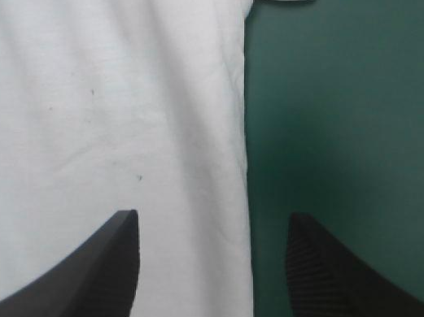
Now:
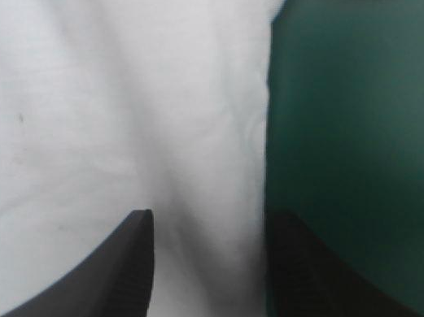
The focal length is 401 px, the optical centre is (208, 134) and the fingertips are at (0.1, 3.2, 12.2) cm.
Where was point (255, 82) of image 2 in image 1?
[237, 50]
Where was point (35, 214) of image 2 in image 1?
[96, 156]
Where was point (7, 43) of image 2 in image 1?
[87, 45]
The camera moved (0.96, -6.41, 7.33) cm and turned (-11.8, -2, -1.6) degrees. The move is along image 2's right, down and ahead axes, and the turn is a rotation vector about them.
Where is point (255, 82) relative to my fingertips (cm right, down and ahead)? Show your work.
Match in image 1: (237, 50)
Lens distortion: small
Without the rotation = (237, 50) rotated by (11.8, 2, 1.6) degrees = (257, -41)
Shift in y = -41 - 82 = -123 px
Pixels from centre = -41 - 134 = -175 px
Depth = (focal length * move down - pixels from centre * move ahead) / shift = (401 * (-6.41) - (-175) * 7.33) / (-123) = (-2570.41 - (-1282.75)) / (-123) = -1287.66 / (-123) = 10.5 cm
Right of the camera = (x - centre x) * depth / focal length = (255 - 208) * 10.5 / 401 = 1.2 cm
Down from the camera = (y - centre y) * depth / focal length = (82 - 134) * 10.5 / 401 = -1.4 cm
Offset = (right, down, depth) - fingertips = (1.2, -1.4, 10.5) - (0.1, 3.2, 12.2) = (1.1, -4.6, -1.7) cm
Would closing now pinch that exact spot? no
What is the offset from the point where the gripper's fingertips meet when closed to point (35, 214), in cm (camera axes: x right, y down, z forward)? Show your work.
Match in image 1: (96, 156)
Lens distortion: small
Without the rotation = (96, 156) rotated by (11.8, 2, 1.6) degrees = (110, 70)
Shift in y = 70 - 214 = -144 px
Pixels from centre = 70 - 134 = -64 px
Depth = (focal length * move down - pixels from centre * move ahead) / shift = (401 * (-6.41) - (-64) * 7.33) / (-144) = (-2570.41 - (-469.12)) / (-144) = -2101.29 / (-144) = 14.6 cm
Right of the camera = (x - centre x) * depth / focal length = (35 - 208) * 14.6 / 401 = -6.3 cm
Down from the camera = (y - centre y) * depth / focal length = (214 - 134) * 14.6 / 401 = 2.9 cm
Offset = (right, down, depth) - fingertips = (-6.3, 2.9, 14.6) - (0.1, 3.2, 12.2) = (-6.4, -0.3, 2.4) cm
Would closing now pinch that exact spot? no
